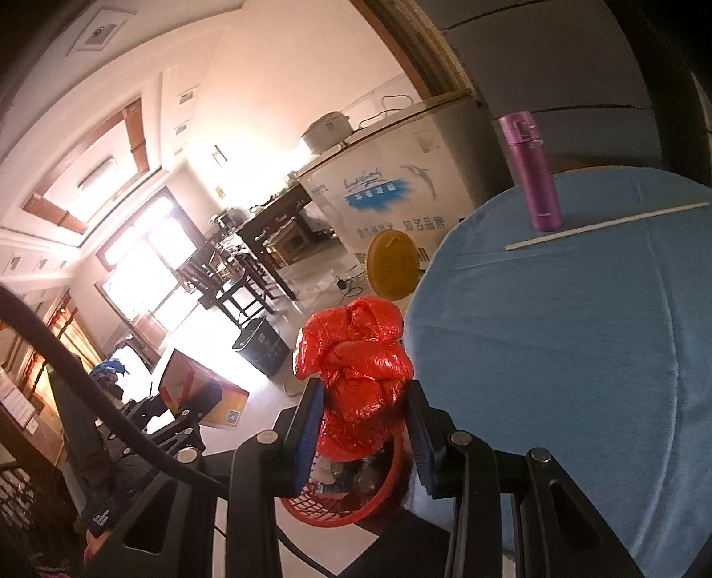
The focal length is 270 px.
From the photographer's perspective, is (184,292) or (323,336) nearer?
(323,336)

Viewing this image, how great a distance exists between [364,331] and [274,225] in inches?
93.36

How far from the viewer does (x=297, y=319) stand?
210.7 cm

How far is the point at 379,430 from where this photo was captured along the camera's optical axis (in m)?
0.11

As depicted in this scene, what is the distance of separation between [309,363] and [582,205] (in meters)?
0.60

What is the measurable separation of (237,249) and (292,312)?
34.98 inches

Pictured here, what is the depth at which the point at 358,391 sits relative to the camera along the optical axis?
111 mm

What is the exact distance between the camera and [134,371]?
2.83 m

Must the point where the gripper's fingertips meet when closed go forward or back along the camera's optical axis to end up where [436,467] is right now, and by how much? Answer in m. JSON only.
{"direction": "back", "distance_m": 0.060}

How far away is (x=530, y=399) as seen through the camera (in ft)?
0.79

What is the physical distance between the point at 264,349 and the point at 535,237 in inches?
61.58

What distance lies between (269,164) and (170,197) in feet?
10.46

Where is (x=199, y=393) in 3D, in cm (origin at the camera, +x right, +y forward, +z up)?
(-13.7, 19.7, -6.8)

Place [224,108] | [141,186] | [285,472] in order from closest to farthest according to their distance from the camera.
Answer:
[285,472], [224,108], [141,186]

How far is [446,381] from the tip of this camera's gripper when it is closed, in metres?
0.23

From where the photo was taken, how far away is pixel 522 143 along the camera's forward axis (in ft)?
1.04

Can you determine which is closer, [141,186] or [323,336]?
[323,336]

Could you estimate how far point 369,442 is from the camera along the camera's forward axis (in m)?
0.11

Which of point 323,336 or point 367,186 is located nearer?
point 323,336

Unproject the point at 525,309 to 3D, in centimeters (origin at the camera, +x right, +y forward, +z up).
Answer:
(22.6, 32.6, 0.6)

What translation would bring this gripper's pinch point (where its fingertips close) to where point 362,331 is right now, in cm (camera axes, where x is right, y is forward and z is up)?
(0.0, 0.0, 2.8)

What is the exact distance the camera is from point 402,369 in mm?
117

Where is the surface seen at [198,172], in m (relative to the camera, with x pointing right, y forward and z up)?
(-3.192, 4.175, 2.787)

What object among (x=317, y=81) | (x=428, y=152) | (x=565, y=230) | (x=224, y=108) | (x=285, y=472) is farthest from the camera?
(x=224, y=108)

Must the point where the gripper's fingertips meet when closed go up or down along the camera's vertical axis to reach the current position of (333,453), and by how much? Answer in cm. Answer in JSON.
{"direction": "down", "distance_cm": 2.8}

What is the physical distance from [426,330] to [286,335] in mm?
1749

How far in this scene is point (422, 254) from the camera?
4.763ft
